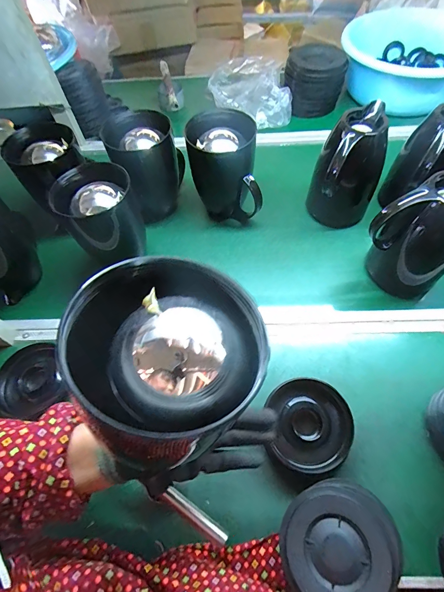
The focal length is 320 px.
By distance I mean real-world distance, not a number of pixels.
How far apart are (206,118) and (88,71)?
459mm

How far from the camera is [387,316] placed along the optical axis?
0.58 m

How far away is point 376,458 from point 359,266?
0.35 meters

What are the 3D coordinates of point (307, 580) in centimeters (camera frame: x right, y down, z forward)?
(9.3, 31.0, 34.5)

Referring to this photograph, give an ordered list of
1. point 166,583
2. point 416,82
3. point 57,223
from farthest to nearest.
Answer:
1. point 416,82
2. point 57,223
3. point 166,583

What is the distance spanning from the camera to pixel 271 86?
2.784 feet

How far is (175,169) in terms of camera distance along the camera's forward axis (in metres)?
0.65

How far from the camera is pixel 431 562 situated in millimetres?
392

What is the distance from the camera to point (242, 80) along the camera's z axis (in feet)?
3.17

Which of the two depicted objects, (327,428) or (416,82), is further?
(416,82)

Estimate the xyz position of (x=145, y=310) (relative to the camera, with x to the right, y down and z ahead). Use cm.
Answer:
(-5.4, 1.0, 22.3)

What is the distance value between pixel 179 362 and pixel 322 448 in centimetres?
33.0

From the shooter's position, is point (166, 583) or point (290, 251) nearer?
point (166, 583)

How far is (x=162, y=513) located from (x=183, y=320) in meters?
0.35

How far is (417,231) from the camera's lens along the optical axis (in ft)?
1.65

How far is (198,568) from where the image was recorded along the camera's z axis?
0.38 metres

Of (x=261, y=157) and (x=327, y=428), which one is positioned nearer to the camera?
(x=327, y=428)

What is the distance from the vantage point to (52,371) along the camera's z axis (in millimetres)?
545

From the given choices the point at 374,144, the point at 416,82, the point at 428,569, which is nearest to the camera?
the point at 428,569

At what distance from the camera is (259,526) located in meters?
0.43

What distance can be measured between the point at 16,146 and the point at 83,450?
54.8 centimetres

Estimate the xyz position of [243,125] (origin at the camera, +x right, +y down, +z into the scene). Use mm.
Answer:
(39, -319, 593)

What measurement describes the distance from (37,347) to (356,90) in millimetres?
998
